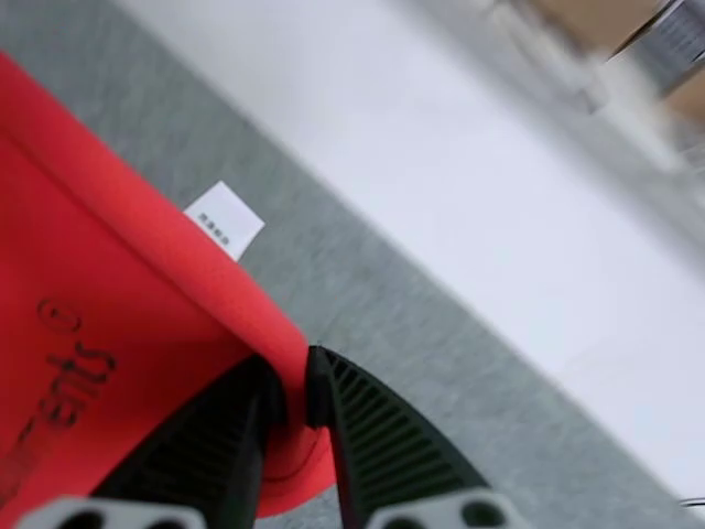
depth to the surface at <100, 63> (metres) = 0.474
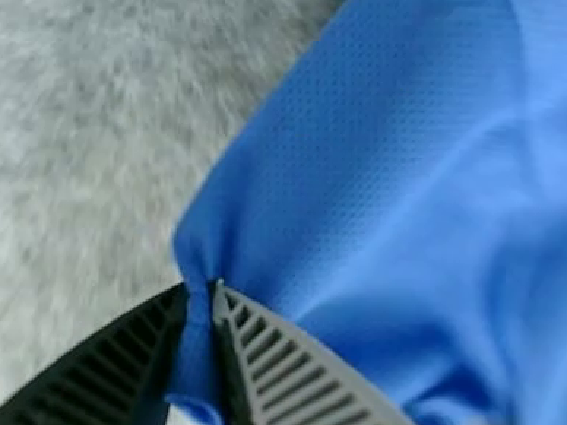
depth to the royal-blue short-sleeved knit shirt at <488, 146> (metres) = 0.141
